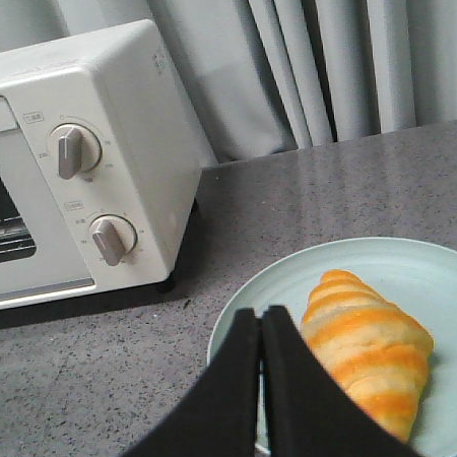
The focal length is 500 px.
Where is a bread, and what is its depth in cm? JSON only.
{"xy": [372, 347], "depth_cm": 27.4}
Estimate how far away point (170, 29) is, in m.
0.630
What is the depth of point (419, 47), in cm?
62.5
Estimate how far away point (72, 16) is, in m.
0.605
